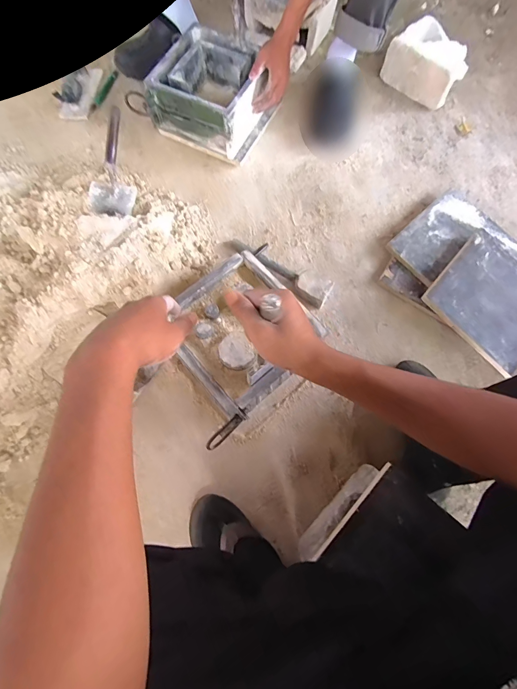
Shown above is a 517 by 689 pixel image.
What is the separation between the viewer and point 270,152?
85.3 cm

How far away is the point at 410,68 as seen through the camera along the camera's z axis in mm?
864

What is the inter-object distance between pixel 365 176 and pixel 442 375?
52.3 cm

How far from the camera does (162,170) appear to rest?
0.856 metres

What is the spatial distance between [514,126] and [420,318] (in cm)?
64.7

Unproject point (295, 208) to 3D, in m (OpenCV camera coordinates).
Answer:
(0.092, -0.337, 0.835)

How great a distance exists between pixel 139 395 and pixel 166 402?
0.194 ft

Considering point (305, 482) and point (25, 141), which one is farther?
point (25, 141)

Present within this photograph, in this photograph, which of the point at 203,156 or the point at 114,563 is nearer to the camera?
the point at 114,563

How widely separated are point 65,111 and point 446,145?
1.025 m

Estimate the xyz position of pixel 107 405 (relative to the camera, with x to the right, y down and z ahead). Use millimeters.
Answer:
(-106, 43, 235)

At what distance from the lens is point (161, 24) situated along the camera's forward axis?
2.768 ft

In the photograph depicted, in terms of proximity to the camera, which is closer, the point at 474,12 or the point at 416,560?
the point at 416,560

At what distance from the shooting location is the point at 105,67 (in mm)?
947

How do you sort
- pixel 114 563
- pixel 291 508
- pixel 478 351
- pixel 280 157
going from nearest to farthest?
pixel 114 563 < pixel 291 508 < pixel 478 351 < pixel 280 157

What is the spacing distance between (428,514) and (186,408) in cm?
46.5

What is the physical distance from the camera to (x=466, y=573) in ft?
1.461

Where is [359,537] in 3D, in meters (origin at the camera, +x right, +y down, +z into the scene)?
(0.141, 0.271, 0.472)

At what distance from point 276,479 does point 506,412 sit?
1.509 ft

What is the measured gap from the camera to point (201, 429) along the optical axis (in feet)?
2.301

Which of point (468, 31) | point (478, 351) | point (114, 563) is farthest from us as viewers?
point (468, 31)

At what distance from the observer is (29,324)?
66.7 cm

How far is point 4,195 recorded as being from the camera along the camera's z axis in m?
0.774
